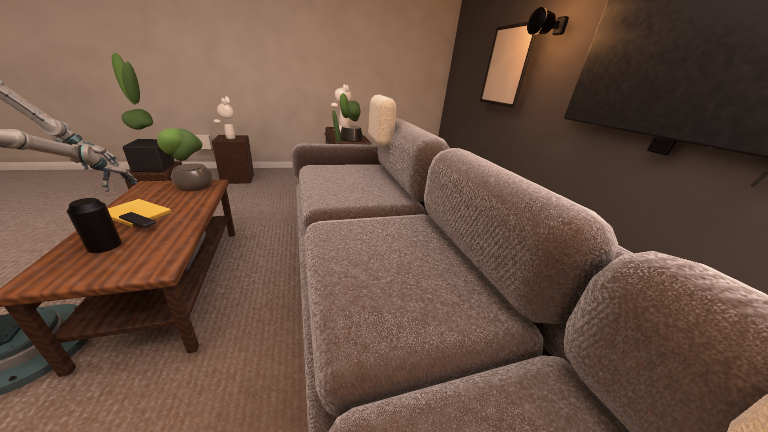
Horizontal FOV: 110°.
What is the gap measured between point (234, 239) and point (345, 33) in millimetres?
3094

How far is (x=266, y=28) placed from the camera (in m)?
3.420

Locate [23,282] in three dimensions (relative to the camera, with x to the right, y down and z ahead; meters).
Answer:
(-1.500, 0.277, 1.124)

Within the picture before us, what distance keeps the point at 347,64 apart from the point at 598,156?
328.0 cm

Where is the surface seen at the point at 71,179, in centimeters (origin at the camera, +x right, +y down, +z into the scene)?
(-372.2, -43.5, 321.7)

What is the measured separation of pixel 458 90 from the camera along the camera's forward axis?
4133 millimetres

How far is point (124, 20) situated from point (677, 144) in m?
5.305

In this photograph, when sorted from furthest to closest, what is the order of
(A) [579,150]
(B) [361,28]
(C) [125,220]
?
(B) [361,28]
(A) [579,150]
(C) [125,220]

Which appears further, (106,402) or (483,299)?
(106,402)

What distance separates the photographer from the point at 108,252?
1334 millimetres

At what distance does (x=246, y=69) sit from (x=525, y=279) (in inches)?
161.63

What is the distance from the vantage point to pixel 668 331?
552 mm

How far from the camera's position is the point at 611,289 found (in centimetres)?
66.1

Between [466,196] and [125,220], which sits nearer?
[466,196]

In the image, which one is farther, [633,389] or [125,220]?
[125,220]

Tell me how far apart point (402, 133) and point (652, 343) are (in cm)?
166.2

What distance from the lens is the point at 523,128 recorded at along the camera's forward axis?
9.864 feet

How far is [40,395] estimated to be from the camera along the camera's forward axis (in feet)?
4.030

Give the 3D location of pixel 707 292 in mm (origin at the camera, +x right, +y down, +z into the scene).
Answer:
(648, 153, 541)

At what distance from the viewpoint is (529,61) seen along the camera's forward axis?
9.437 ft

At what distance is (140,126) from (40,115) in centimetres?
155.7

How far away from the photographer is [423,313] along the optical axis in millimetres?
967

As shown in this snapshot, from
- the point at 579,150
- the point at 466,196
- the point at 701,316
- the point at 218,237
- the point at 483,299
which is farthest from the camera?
the point at 579,150
